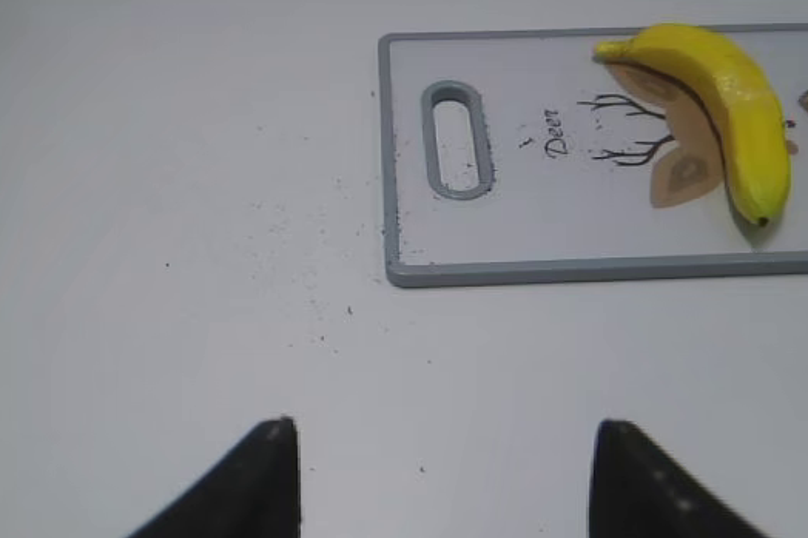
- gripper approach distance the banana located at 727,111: 36.4 centimeters
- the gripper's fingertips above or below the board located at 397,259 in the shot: below
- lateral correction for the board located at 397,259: left
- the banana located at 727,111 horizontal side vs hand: right
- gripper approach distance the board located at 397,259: 30.3 centimeters
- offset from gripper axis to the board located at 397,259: 2.3 centimeters left, 6.9 centimeters down
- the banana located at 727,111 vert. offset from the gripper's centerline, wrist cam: 0.5 centimeters up
